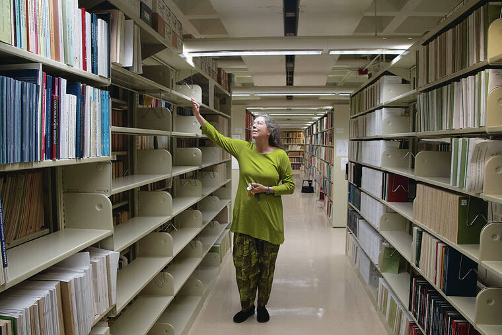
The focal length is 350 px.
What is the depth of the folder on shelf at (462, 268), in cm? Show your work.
Opposite edges: (450, 246), (450, 296)
Actual size: about 26.3 cm
Apparent size = 296 - 246 = 50 px
Depth = focal length * actual size / apparent size = 350 * 26.3 / 50 = 184.1 cm
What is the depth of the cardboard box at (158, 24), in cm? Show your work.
Opposite edges: (153, 12), (163, 37)
Actual size: about 16.7 cm
Apparent size = sqrt((163 - 153)^2 + (37 - 12)^2) = 27 px
Depth = focal length * actual size / apparent size = 350 * 16.7 / 27 = 216.5 cm
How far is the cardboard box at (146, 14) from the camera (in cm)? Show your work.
Opposite edges: (148, 0), (148, 25)
Actual size: about 14.4 cm
Apparent size = 25 - 0 = 25 px
Depth = focal length * actual size / apparent size = 350 * 14.4 / 25 = 201.6 cm
